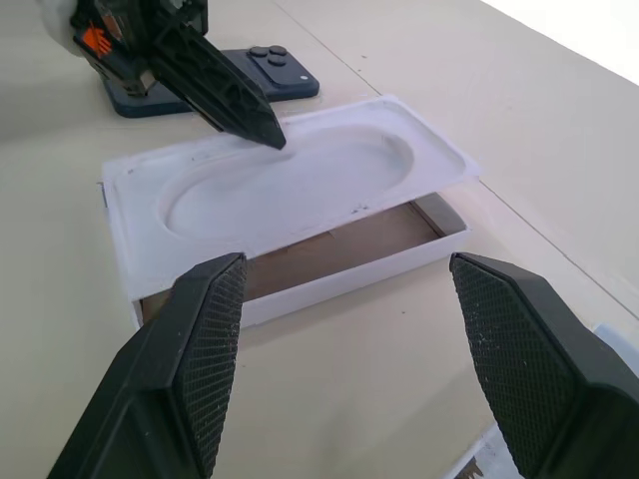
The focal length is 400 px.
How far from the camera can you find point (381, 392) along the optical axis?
0.16m

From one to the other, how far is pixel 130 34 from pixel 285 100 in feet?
0.53

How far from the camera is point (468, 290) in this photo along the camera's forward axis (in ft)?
0.31

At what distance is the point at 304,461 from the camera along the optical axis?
0.14 m

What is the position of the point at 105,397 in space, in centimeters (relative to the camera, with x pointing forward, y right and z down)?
(5.7, -3.0, 2.3)

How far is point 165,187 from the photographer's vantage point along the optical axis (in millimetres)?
180

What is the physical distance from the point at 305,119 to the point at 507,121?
0.23 metres

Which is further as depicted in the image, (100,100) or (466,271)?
(100,100)

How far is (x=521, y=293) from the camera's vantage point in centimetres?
7.2

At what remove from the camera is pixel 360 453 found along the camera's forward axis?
0.478 feet

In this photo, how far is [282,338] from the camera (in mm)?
171

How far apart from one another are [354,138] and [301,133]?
0.03 metres

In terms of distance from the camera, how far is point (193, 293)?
74 mm

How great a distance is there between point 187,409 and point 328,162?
16.7 centimetres

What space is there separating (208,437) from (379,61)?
408 mm

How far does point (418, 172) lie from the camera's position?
0.20 meters

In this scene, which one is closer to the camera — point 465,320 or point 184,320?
point 184,320

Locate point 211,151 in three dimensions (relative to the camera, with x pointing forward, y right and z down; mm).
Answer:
(197, -51, -44)

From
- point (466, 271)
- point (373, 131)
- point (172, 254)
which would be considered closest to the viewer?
point (466, 271)

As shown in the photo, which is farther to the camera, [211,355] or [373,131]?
[373,131]

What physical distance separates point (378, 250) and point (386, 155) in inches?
2.11

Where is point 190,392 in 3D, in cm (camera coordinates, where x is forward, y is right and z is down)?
(6.2, -1.9, 2.4)

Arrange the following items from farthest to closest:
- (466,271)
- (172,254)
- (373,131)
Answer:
(373,131)
(172,254)
(466,271)
